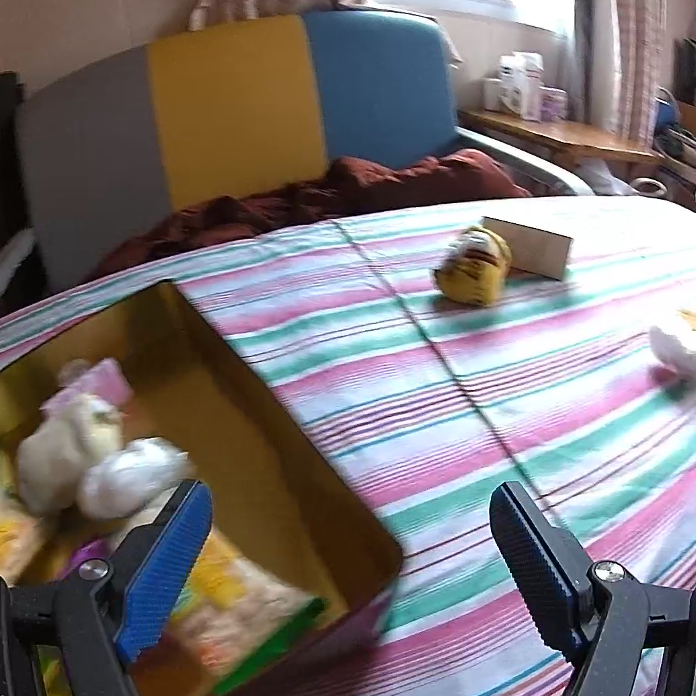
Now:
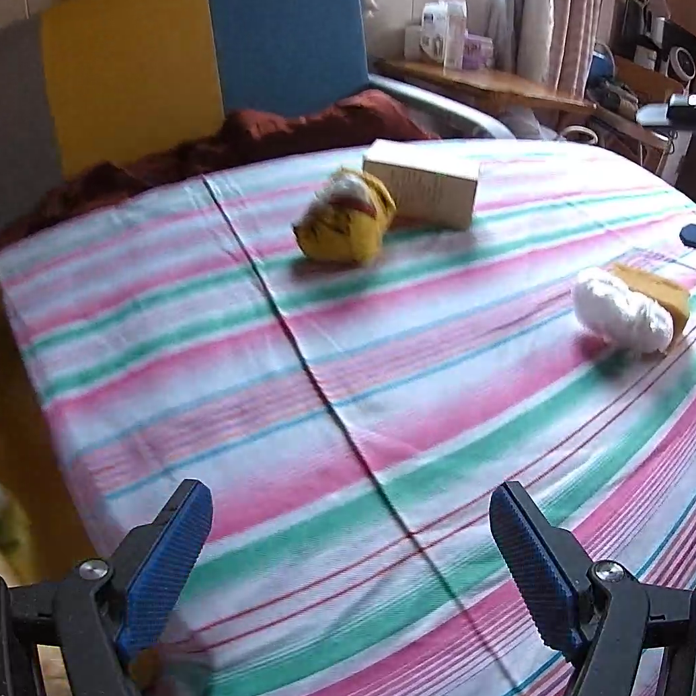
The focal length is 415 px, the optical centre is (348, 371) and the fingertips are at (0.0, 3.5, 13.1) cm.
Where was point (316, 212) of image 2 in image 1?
[454, 259]
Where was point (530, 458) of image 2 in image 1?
[618, 451]
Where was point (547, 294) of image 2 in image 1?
[628, 333]
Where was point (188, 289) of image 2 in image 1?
[347, 313]
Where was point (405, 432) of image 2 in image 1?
[533, 428]
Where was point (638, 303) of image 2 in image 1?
out of view
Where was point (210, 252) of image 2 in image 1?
[360, 286]
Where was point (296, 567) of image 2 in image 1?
[462, 517]
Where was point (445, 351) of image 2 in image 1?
[556, 374]
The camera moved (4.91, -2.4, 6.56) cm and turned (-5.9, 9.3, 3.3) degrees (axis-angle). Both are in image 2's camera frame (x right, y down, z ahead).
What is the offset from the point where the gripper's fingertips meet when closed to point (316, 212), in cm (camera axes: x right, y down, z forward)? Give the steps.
Match in image 1: (454, 259)
Lens distortion: too large to triangulate
Depth ≈ 25.9 cm
Right of the camera ≈ -2.1 cm
Down from the camera ≈ -10.5 cm
Offset = (right, down, depth) − fingertips = (-2.1, -10.5, 25.9) − (0.0, 3.5, 13.1) = (-2.1, -14.0, 12.8) cm
Would closing now pinch that exact spot? no
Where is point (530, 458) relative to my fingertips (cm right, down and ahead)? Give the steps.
Match in image 1: (618, 451)
Lens distortion: too large to triangulate
Depth ≈ 18.1 cm
Right of the camera ≈ 8.6 cm
Down from the camera ≈ 4.2 cm
Offset = (right, down, depth) − fingertips = (8.6, 4.2, 18.1) − (0.0, 3.5, 13.1) = (8.6, 0.7, 5.0) cm
Would closing now pinch that exact spot? no
